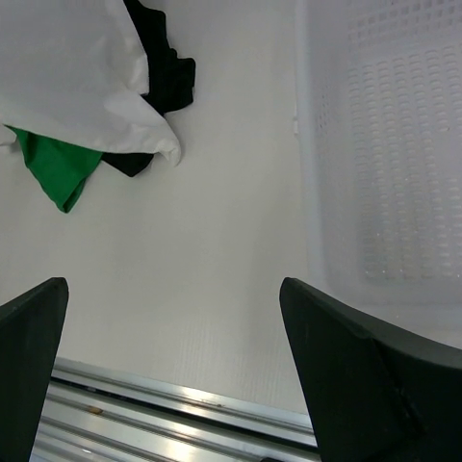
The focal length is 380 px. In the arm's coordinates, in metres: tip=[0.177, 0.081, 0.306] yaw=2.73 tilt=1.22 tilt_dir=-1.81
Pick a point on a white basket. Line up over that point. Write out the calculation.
White basket: at (390, 67)
Spot straight below the gripper: (293, 328)
Error right in the picture ≈ 0.138 m
Error up in the picture ≈ 0.282 m
Picture right, in the arm's axes = (cos(yaw), sin(yaw)) = (cos(2.73), sin(2.73)) = (-0.916, 0.400)
Picture up, in the arm's axes = (-sin(yaw), cos(yaw)) = (-0.400, -0.916)
Move = error right × picture right + error up × picture up = 0.138 × (-0.916, 0.400) + 0.282 × (-0.400, -0.916) = (-0.239, -0.203) m
New position = tip + move = (0.177, 0.081) + (-0.239, -0.203) = (-0.062, -0.122) m
Distance to move = √((-0.239)² + (-0.203)²) = 0.314 m
Lined up to begin with (within 0.02 m)? 0.314 ≥ 0.02, so no
